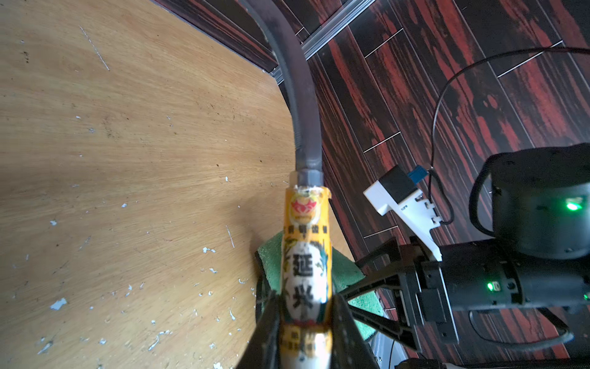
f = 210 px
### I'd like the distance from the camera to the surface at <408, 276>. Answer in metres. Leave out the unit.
0.178

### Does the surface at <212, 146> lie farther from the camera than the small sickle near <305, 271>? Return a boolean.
True

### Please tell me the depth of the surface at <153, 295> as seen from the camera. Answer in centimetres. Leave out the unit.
19.4

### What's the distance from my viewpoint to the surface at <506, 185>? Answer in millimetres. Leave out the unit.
158

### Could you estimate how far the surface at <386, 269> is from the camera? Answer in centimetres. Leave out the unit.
19.6

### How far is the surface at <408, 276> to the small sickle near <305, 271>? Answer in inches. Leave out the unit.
5.9

